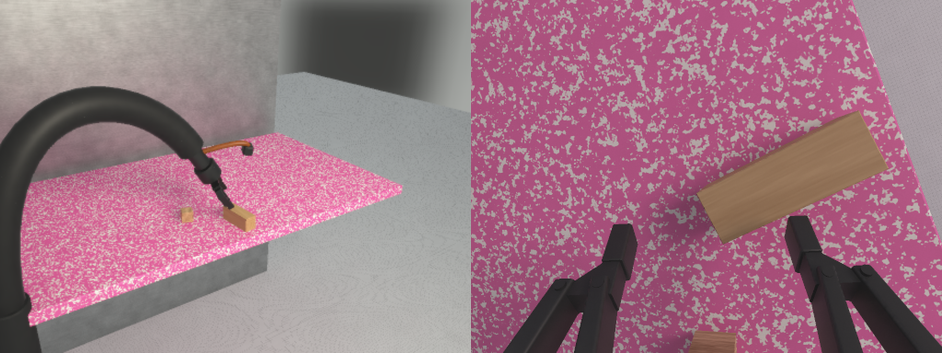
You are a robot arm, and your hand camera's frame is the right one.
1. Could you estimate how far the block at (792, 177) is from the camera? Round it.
I'd say 6 inches.
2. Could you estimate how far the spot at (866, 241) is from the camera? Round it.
I'd say 7 inches.
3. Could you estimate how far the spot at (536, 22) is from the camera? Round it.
I'd say 8 inches.
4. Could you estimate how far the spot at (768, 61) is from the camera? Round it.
I'd say 7 inches.
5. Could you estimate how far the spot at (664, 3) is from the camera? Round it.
I'd say 7 inches.
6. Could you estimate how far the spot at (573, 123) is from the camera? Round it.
I'd say 8 inches.
